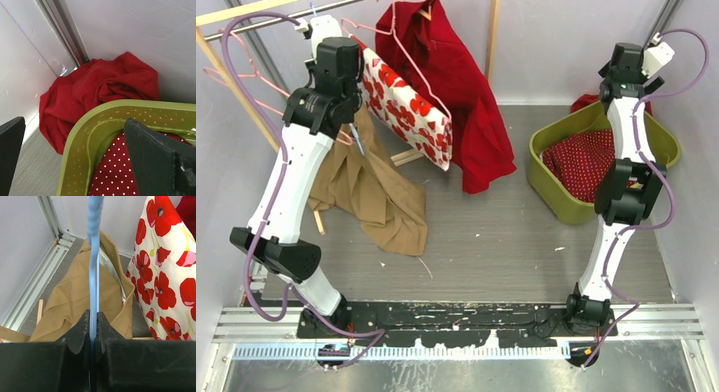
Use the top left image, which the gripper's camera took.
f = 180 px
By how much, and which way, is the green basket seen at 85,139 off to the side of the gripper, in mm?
Right 16 mm
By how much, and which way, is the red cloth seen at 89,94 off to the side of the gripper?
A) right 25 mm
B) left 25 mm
A)
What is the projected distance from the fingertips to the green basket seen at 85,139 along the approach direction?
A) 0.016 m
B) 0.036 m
B)
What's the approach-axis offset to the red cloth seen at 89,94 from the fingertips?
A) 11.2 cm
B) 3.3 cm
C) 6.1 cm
A)
